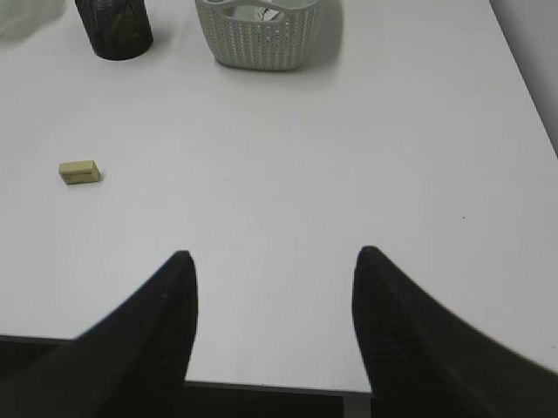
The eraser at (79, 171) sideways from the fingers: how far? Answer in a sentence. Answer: The lateral offset of the eraser at (79, 171) from the gripper fingertips is 18.2cm to the left.
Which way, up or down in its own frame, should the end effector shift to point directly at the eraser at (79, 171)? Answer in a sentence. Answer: In the gripper's frame, the vertical direction toward the eraser at (79, 171) is down.
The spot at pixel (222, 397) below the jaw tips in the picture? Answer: Yes.
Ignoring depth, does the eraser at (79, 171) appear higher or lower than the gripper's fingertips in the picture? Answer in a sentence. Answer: The eraser at (79, 171) is higher in the picture.
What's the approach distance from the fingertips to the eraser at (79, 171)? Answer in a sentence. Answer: The approach depth from the fingertips to the eraser at (79, 171) is about 28.6cm.
